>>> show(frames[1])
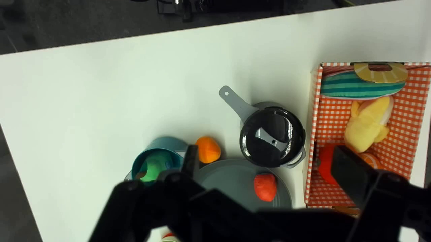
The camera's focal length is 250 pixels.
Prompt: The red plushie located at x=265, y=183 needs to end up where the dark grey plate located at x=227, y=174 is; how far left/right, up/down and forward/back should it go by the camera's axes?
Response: left 3.0 inches, then up 0.3 inches, then forward 1.7 inches

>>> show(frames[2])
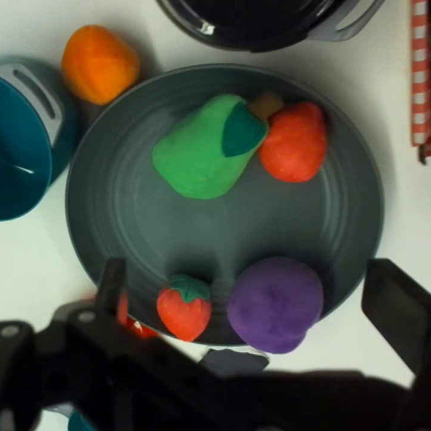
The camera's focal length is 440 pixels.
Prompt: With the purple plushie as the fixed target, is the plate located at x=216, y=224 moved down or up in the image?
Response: down

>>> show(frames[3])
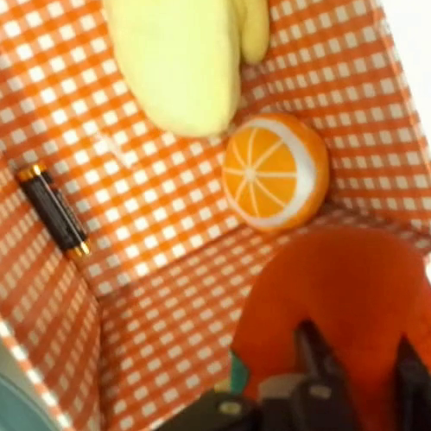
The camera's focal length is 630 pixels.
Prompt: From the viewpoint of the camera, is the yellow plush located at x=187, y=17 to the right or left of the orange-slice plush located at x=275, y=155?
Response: left

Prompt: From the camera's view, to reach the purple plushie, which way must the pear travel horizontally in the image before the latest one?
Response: right

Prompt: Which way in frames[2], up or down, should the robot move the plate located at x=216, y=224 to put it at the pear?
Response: up

